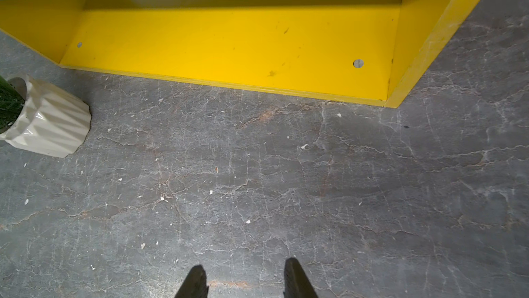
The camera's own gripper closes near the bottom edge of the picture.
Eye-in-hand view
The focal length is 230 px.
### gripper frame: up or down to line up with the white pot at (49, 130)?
down

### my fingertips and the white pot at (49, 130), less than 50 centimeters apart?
yep

